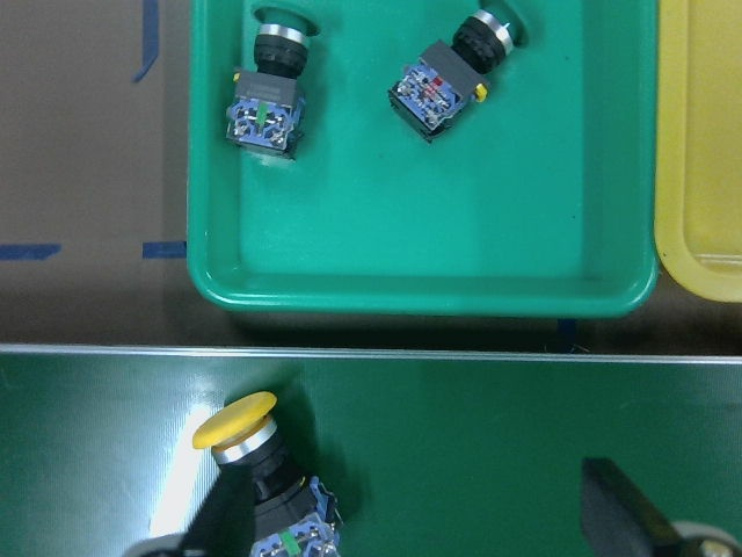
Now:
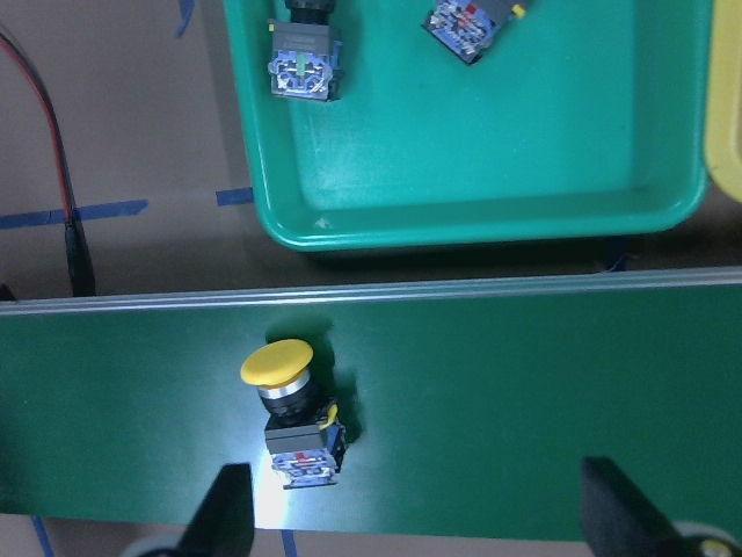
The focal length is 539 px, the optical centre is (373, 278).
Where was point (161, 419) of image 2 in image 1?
[26, 468]
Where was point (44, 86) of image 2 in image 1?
out of view
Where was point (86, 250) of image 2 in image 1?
out of view
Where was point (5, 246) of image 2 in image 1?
out of view
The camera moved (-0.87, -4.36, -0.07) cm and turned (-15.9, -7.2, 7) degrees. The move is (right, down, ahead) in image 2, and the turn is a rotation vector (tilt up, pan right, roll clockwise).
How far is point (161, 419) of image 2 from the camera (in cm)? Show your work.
Same point in image 1: (26, 468)
Lens distortion: small
Without the rotation = (26, 468) rotated by (15.9, 7.2, -7) degrees = (146, 336)
Shift in y = 336 - 419 = -83 px
Pixels from centre = 336 - 278 = 58 px
Depth = (focal length * move down - pixels from centre * move ahead) / shift = (539 * (-4.36) - 58 * (-0.07)) / (-83) = (-2350.04 - (-4.06)) / (-83) = -2345.98 / (-83) = 28.3 cm
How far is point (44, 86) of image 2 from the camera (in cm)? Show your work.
Same point in image 1: out of view, so can't triangulate
Estimated depth: about 31.8 cm
